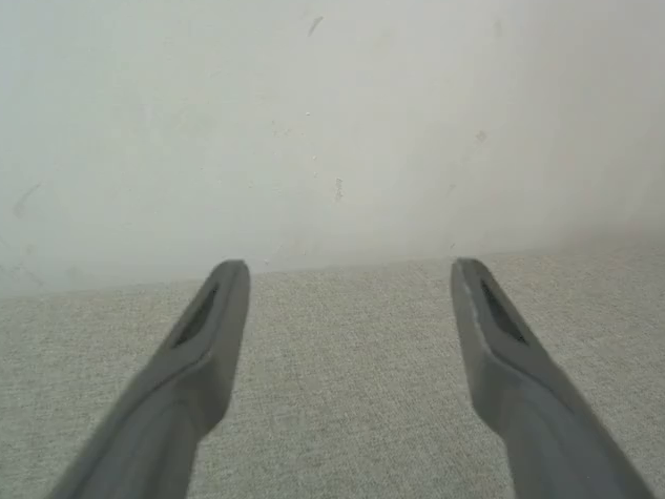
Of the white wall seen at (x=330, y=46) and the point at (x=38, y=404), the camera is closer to the point at (x=38, y=404).
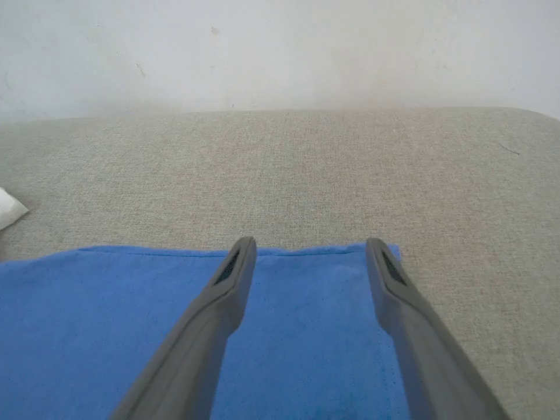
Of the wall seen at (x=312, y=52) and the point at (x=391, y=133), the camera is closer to the point at (x=391, y=133).
